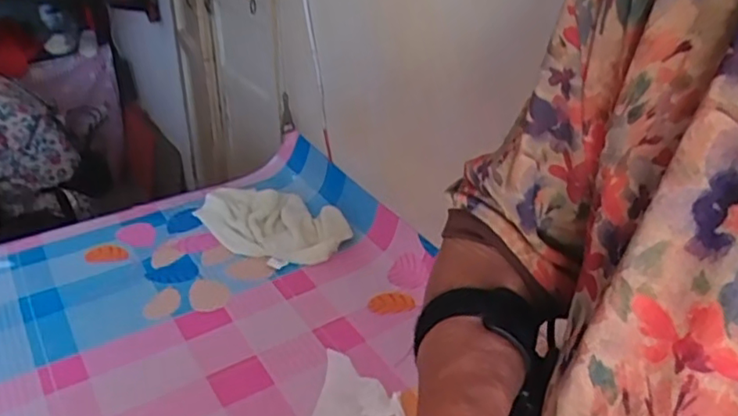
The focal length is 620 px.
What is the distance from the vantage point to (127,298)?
0.983 metres

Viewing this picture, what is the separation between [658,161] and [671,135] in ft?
0.035

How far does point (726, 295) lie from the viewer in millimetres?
191

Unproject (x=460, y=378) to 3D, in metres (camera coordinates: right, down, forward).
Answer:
(0.041, 0.076, 0.275)

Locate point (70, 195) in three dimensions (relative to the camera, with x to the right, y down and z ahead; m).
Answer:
(-0.866, -0.035, 1.788)

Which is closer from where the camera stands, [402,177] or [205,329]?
[205,329]

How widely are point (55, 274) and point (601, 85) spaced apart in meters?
0.969

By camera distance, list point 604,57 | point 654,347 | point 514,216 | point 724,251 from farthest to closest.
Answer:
point 514,216, point 604,57, point 654,347, point 724,251

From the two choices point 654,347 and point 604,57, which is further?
point 604,57

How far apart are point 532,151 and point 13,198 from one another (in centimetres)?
185.4

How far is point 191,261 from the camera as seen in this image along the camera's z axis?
1030 mm

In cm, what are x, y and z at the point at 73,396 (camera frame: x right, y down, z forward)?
(-39.0, 25.0, 81.4)

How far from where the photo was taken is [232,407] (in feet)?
2.657

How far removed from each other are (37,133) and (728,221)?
1876 millimetres

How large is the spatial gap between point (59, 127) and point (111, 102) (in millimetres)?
301

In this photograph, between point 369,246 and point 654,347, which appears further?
point 369,246

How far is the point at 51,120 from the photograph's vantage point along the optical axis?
1.808 metres

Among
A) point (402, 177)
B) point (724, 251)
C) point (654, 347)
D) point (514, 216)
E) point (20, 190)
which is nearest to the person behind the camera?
point (724, 251)

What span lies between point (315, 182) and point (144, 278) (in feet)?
1.113

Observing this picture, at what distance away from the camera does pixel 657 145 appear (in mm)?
224

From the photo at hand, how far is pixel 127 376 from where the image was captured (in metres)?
0.839

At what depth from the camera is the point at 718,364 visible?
0.194 meters

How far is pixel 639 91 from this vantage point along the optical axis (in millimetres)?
227
